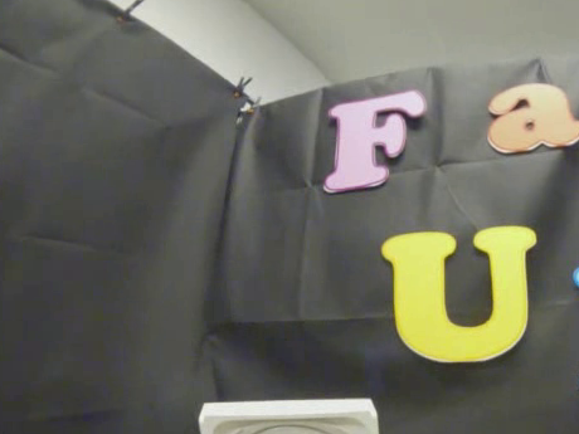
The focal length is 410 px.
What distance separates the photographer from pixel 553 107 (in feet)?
2.883

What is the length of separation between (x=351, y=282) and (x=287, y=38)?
2.424 metres

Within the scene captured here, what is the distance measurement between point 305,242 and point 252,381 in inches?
18.27

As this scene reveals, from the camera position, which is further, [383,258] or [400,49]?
[400,49]

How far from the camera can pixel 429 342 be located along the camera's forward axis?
825mm

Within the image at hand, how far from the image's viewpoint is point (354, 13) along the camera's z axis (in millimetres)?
2357

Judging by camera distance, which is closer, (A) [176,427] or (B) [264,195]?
(A) [176,427]

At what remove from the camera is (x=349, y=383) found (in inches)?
35.34

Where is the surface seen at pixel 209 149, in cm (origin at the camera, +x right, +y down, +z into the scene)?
(-28.2, -26.2, 134.4)

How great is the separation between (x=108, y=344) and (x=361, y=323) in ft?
2.119

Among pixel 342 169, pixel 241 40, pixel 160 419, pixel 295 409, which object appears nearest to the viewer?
pixel 295 409

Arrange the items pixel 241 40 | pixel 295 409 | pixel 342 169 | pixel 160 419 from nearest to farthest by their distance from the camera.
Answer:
pixel 295 409
pixel 160 419
pixel 342 169
pixel 241 40

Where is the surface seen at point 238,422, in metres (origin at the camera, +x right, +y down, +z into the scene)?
(-0.096, 0.316, 0.508)

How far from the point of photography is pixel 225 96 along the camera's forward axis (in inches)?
57.21

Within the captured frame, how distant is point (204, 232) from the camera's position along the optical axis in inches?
49.20

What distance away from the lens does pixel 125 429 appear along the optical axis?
2.707 feet

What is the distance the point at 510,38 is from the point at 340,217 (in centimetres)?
201.6

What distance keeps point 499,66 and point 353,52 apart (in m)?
1.862

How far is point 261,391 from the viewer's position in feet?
3.342

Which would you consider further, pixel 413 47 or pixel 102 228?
pixel 413 47

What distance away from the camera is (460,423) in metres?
0.721

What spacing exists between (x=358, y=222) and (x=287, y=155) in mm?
390

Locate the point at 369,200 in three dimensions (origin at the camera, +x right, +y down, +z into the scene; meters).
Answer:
(0.210, -0.050, 1.063)
